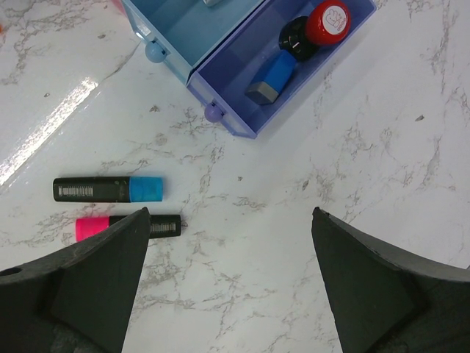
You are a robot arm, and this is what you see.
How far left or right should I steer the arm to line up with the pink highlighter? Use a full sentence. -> Centering the tool tip on the pink highlighter calls for a sideways translation of 7cm left.
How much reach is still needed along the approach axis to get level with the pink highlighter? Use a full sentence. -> Projected onto the approach axis, the distance from the fingertips to the pink highlighter comes to 8cm.
